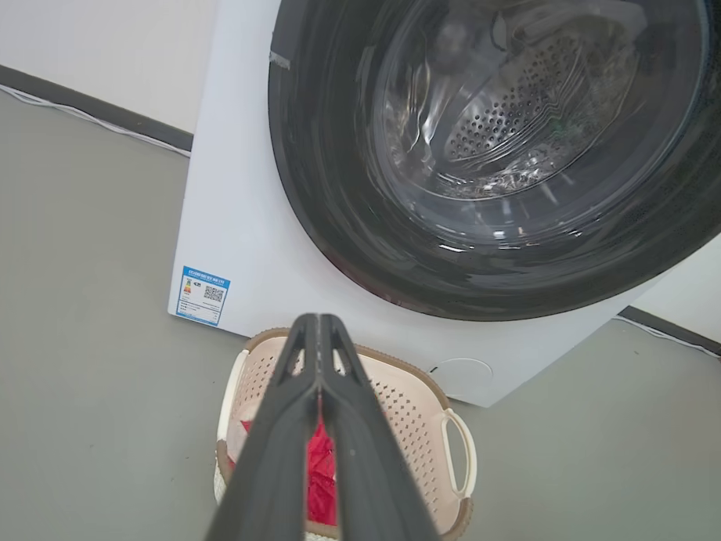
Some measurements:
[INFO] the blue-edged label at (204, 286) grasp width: 3 inches.
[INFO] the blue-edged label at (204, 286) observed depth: 22 inches.
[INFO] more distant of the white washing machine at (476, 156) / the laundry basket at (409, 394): The laundry basket.
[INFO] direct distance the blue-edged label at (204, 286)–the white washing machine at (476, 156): 16 inches.
